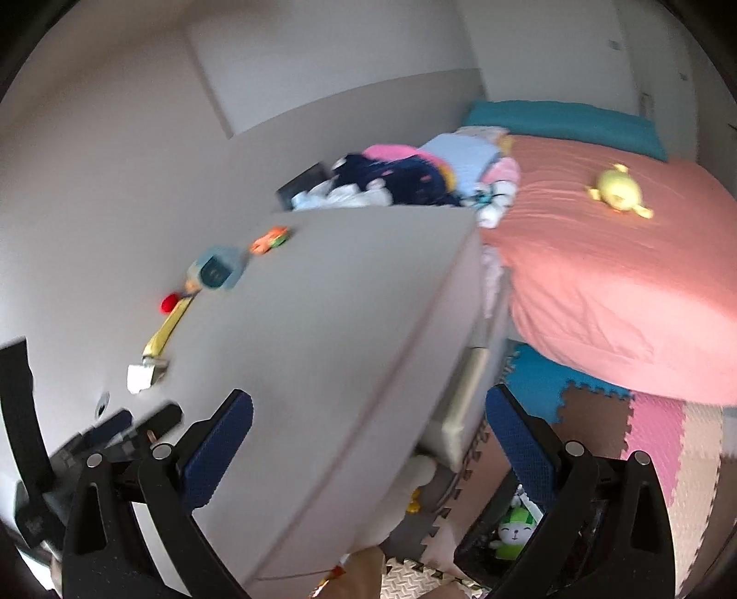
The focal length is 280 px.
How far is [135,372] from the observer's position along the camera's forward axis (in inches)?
12.35

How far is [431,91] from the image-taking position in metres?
1.083

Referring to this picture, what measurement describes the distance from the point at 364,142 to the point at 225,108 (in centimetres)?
49.3

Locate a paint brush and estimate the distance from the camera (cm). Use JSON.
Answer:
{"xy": [144, 374], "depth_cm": 30.9}

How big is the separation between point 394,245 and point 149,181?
1.578 feet

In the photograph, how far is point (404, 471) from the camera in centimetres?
63.9

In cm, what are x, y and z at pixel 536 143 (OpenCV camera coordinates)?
(92.4, -92.0, 114.4)

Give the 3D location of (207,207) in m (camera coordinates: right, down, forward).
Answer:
(-0.335, -0.219, 0.498)

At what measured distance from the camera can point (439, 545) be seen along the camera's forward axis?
0.595 meters

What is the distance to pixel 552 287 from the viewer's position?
64.0 centimetres

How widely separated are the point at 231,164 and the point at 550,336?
96.1 centimetres

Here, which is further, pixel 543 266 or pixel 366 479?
pixel 543 266

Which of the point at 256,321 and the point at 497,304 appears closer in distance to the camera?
the point at 256,321

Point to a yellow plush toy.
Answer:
[620,190]

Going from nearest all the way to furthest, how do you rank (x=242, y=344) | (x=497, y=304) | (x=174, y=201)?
(x=242, y=344) → (x=174, y=201) → (x=497, y=304)

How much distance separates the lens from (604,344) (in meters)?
0.607

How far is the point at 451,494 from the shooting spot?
27.70 inches

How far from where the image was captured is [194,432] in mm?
72

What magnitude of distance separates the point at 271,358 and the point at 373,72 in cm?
103.9

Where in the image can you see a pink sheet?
(612, 277)
